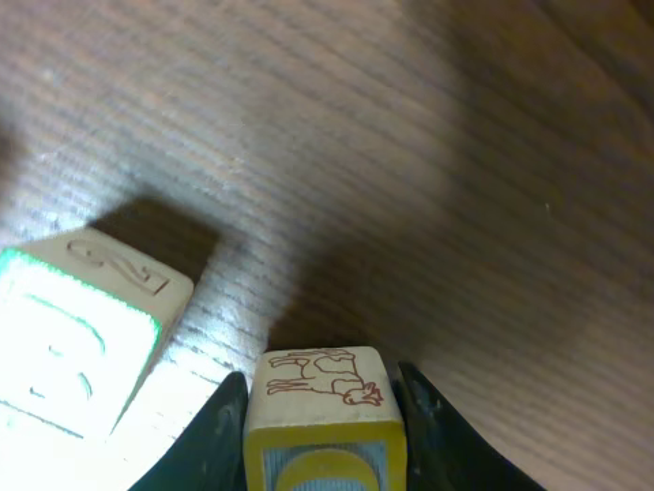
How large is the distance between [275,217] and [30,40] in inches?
2.63

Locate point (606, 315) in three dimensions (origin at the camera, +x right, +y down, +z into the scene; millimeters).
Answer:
(73, 18, 117)

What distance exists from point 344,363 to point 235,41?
0.253ft

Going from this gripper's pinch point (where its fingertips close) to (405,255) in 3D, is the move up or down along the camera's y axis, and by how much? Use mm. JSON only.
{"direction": "up", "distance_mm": 32}

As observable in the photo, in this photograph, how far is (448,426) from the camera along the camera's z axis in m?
0.07

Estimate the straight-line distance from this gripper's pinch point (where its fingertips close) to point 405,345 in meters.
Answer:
0.03

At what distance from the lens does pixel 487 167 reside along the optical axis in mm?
108

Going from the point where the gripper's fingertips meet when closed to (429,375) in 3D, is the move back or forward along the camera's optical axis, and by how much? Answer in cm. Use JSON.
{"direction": "forward", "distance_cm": 2.0}

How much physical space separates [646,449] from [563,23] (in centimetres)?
11.5

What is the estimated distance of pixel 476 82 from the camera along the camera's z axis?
105 millimetres

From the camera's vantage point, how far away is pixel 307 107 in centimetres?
10.2

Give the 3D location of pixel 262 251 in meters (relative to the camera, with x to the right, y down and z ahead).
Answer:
(-0.016, 0.001, 0.106)

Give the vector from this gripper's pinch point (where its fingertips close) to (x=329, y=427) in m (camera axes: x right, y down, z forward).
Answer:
(0.004, -0.001, -0.014)

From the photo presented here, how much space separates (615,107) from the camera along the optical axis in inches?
4.29

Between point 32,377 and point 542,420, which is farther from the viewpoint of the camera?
point 542,420

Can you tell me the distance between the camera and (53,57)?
0.312 ft

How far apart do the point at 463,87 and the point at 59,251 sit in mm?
94

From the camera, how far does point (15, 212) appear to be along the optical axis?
9.9 cm

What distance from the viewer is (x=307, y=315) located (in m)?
0.11

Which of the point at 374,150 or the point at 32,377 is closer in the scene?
the point at 32,377

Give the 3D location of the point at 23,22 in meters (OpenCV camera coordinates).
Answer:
(-0.067, -0.049, 0.093)

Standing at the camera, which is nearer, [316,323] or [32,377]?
[32,377]

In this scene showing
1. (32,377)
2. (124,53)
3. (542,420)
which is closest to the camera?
(32,377)

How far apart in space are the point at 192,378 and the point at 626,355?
113 millimetres

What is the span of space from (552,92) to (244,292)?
0.09 metres

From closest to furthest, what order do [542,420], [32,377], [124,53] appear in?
1. [32,377]
2. [124,53]
3. [542,420]

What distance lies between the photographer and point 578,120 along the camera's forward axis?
109mm
